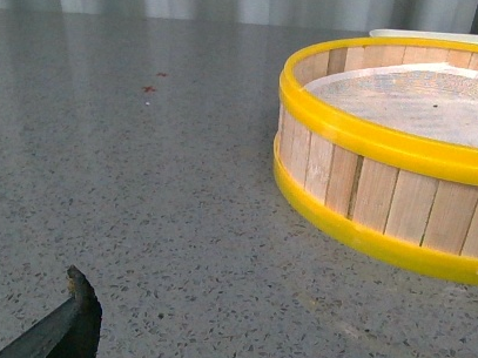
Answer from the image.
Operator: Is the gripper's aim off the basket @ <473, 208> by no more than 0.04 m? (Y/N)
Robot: N.
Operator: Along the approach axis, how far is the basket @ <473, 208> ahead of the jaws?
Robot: Around 3.9 in.
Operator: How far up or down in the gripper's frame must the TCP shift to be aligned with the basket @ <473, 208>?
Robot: Down 1.3 in.
